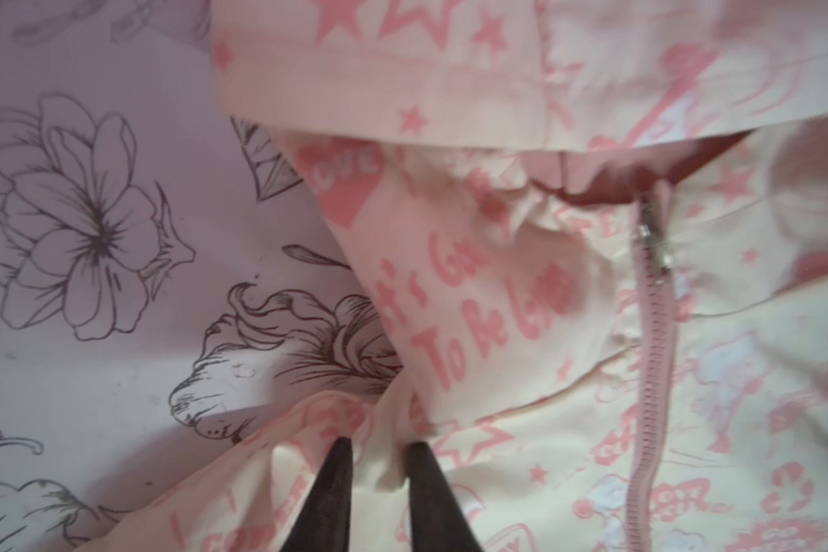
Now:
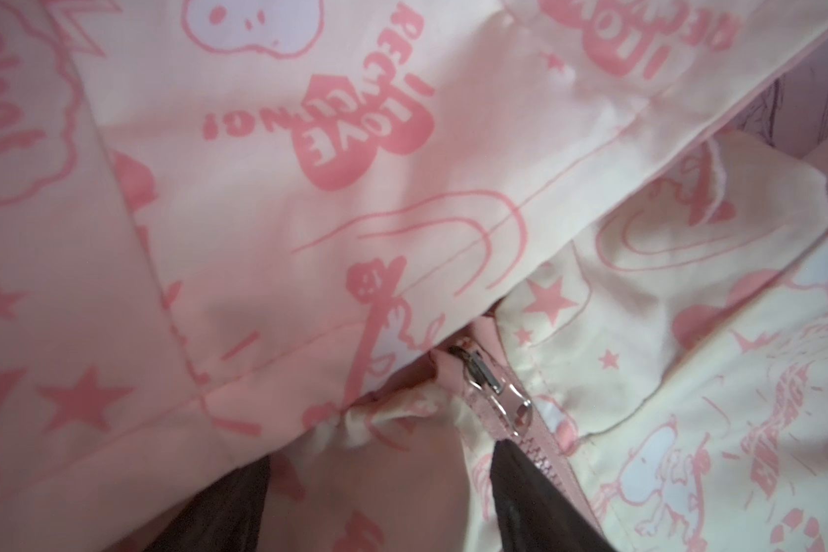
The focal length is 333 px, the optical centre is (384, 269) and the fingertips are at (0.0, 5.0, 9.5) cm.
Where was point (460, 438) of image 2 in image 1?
[612, 267]
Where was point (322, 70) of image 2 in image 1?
out of view
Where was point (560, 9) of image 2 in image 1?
out of view
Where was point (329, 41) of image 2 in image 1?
out of view
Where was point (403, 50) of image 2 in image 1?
out of view
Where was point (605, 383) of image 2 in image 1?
[733, 277]
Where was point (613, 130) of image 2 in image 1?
out of view
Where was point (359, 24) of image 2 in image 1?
out of view
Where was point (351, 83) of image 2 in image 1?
out of view
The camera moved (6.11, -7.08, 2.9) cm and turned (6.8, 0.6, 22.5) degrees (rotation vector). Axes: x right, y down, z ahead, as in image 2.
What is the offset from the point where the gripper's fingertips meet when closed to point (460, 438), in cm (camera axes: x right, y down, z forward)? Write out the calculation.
Match in image 1: (612, 267)
Lens distortion: small
Without the rotation = (612, 267) rotated by (-6.8, -0.6, -22.5) degrees = (595, 220)
Disparity in y = 220 − 438 = -218 px
Pixels from centre = 220 − 269 = -49 px
Depth = (focal length × move down − pixels from centre × move ahead) ÷ disparity = (333 × (-7.08) − (-49) × 2.9) ÷ (-218) = (-2357.64 − (-142.1)) ÷ (-218) = -2215.54 ÷ (-218) = 10.2 cm
Right of the camera ≈ 2.3 cm
Down from the camera ≈ 4.9 cm
Offset = (right, down, depth) − fingertips = (2.3, 4.9, 10.2) − (0.0, 5.0, 9.5) = (2.3, -0.1, 0.7) cm
Between the fingers? maybe
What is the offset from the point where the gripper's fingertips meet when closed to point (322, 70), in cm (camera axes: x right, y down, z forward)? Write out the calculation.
Match in image 1: out of view, so can't triangulate
Depth by eye ≈ 8.1 cm
Right of the camera ≈ -1.5 cm
Down from the camera ≈ -4.6 cm
Offset = (right, down, depth) − fingertips = (-1.5, -4.6, 8.1) − (0.0, 5.0, 9.5) = (-1.5, -9.6, -1.4) cm
Between the fingers? no
